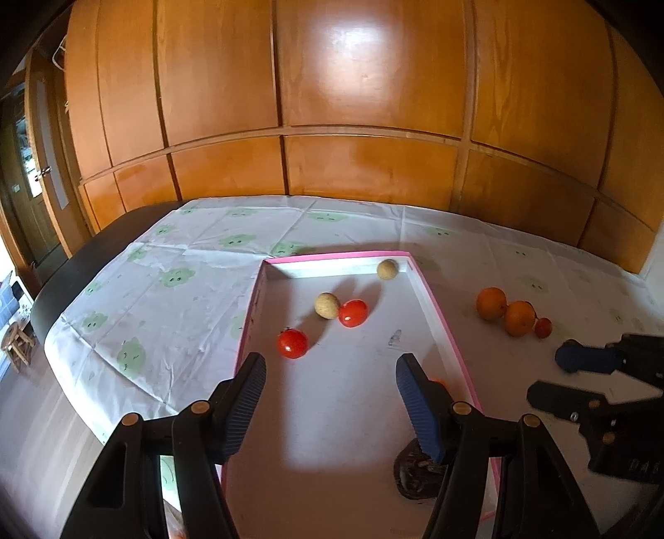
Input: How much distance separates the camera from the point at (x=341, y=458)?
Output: Around 16.1 cm
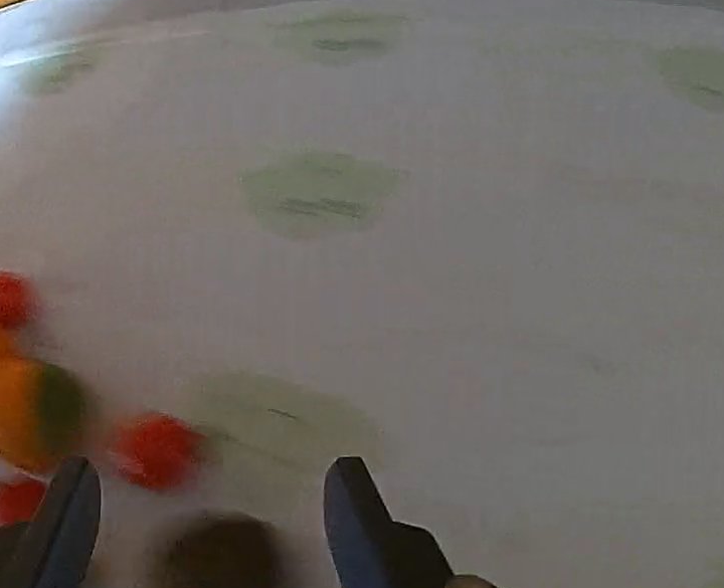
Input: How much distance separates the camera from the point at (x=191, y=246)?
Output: Around 23.4 cm
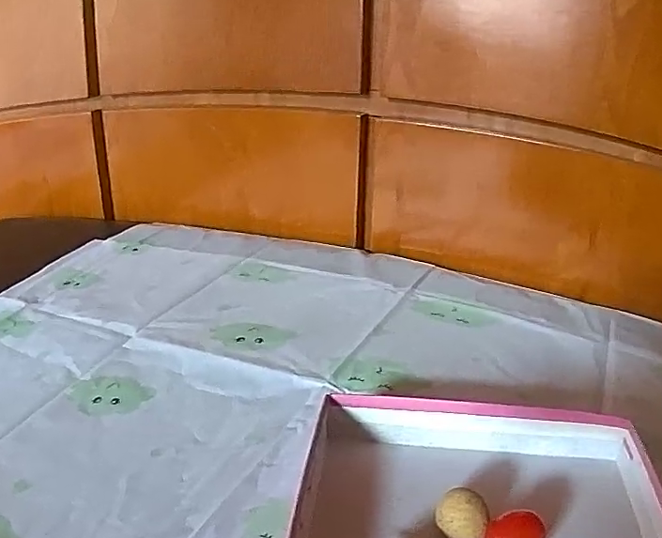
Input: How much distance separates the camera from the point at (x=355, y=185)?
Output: Around 61.1 cm
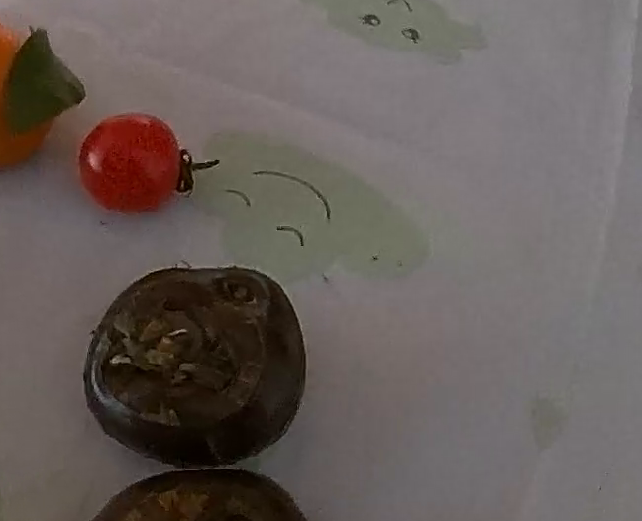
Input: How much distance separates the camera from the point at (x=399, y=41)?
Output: Around 20.2 cm
